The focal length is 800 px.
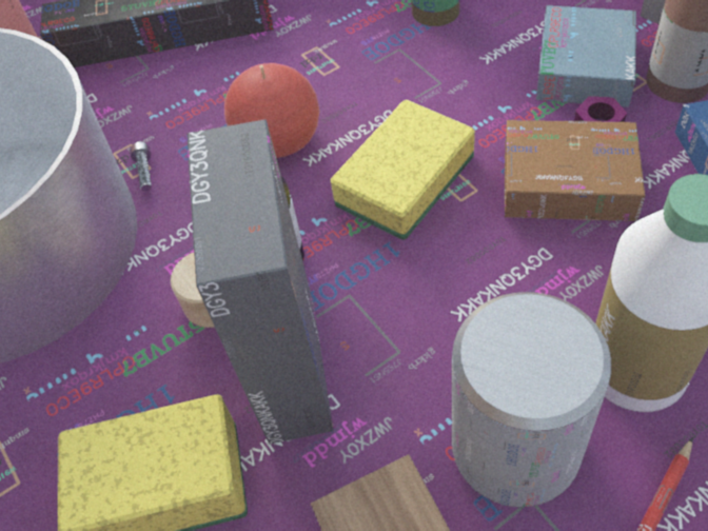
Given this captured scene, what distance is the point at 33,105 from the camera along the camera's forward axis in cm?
60.0

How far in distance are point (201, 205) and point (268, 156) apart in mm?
40

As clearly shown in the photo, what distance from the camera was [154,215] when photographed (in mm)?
592

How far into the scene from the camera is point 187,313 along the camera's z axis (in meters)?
0.525

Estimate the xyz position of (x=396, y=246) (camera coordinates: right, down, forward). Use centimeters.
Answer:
(3.0, -1.3, 55.5)

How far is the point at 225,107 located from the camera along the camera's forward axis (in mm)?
584

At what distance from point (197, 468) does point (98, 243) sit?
17.4 cm

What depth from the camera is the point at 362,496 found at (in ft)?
1.385

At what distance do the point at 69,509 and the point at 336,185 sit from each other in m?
0.262

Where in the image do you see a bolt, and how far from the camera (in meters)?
(141,159), 0.611 meters

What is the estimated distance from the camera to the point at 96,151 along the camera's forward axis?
1.685ft

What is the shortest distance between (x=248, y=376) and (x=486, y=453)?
0.125 metres

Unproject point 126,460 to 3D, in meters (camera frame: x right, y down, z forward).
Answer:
(-0.122, 0.105, 0.438)

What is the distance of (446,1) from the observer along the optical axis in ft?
2.191

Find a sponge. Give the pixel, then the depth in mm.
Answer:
(153,471), 433 mm

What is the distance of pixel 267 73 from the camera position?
57.5 centimetres
